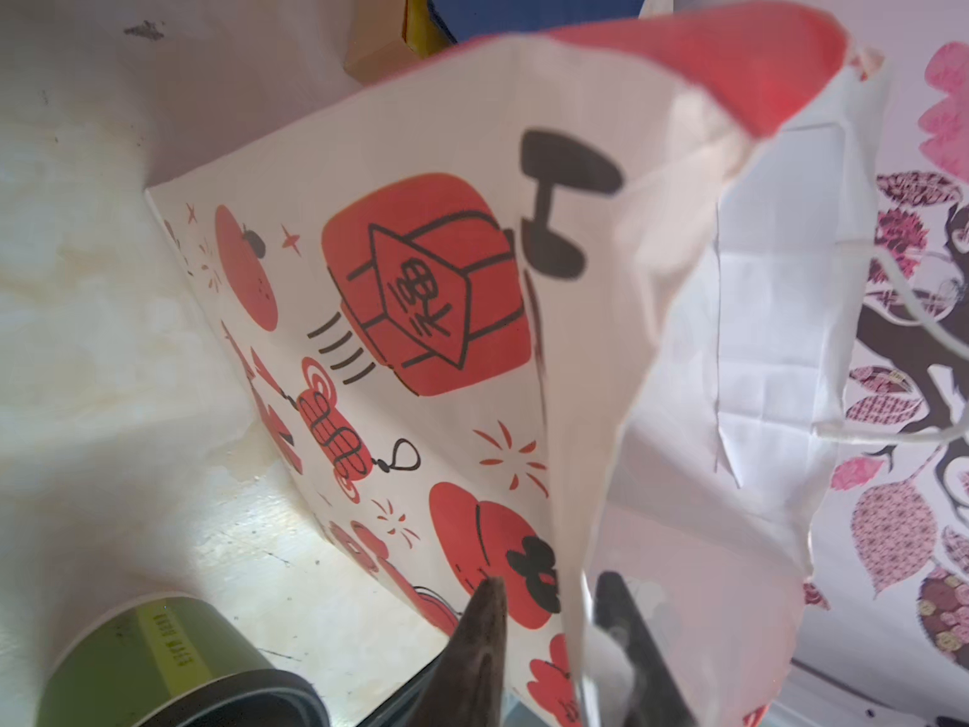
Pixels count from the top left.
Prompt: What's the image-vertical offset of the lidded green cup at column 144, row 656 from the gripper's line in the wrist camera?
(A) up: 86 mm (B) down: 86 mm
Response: B

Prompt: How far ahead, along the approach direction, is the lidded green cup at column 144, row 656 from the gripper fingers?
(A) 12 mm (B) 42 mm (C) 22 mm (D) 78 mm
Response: B

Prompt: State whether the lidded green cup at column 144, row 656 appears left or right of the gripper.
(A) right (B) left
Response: B

